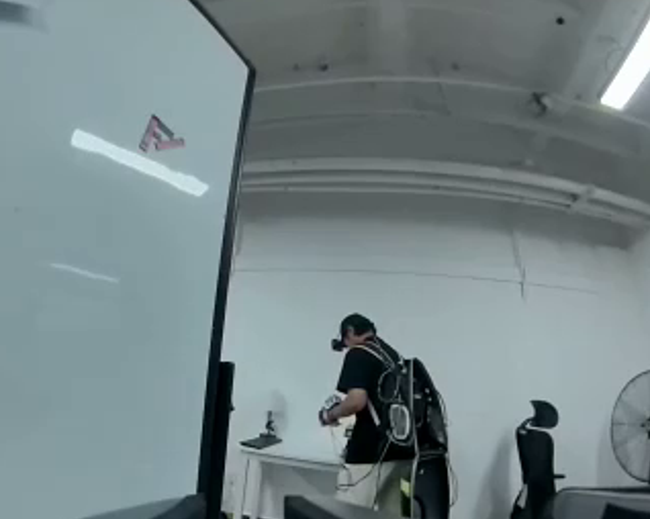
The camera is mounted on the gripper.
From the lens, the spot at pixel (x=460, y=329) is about 249.8 centimeters away.
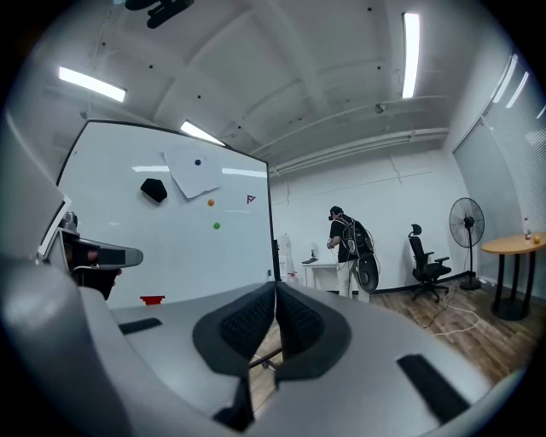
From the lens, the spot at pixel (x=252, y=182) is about 81.3 centimeters away.
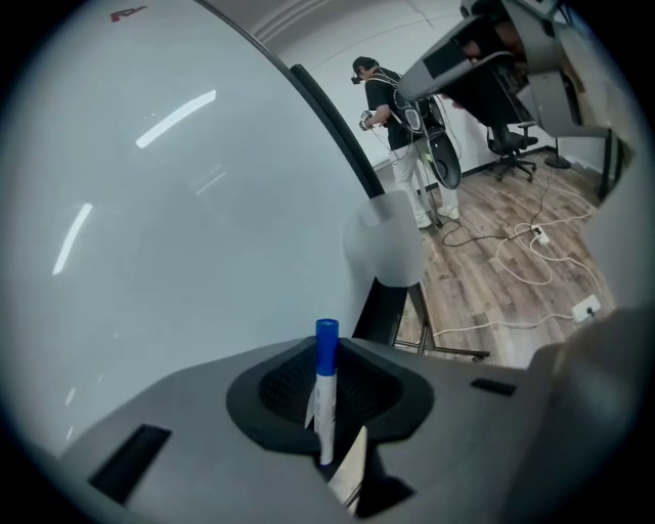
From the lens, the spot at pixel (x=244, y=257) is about 10.0 centimeters away.
